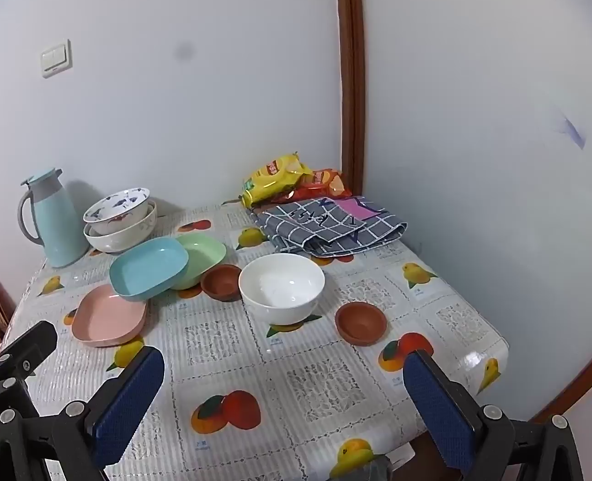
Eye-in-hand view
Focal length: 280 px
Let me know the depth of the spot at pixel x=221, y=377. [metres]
That's 0.313 m.
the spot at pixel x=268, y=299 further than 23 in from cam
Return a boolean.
False
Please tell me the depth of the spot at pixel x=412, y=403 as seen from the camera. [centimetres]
About 27.4 cm from the camera.
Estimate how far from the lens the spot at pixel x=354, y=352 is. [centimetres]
Looks like 34.7 cm.
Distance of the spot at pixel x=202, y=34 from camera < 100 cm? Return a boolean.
True
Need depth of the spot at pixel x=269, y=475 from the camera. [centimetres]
Close to 21.0 cm.
